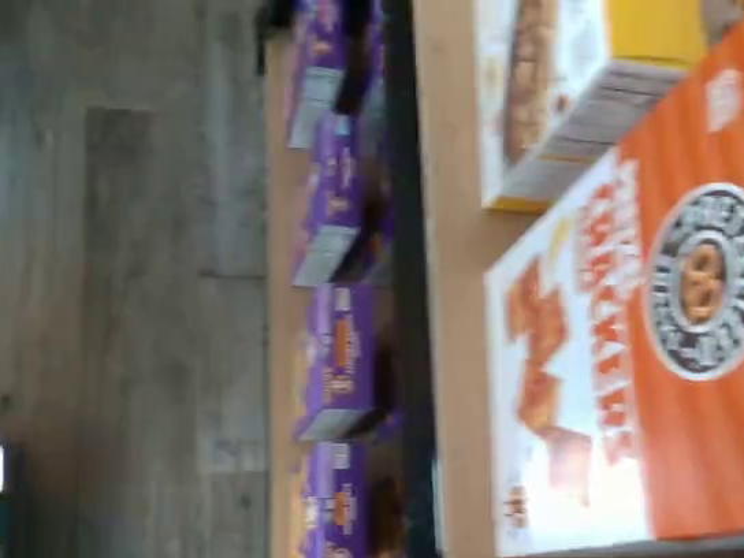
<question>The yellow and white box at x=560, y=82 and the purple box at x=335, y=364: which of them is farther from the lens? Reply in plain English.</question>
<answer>That's the purple box.</answer>
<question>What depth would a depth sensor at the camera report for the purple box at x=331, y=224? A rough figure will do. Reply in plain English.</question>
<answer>35 inches, roughly.</answer>
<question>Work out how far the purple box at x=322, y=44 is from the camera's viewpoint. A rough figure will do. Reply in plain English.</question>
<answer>37 inches or so.</answer>
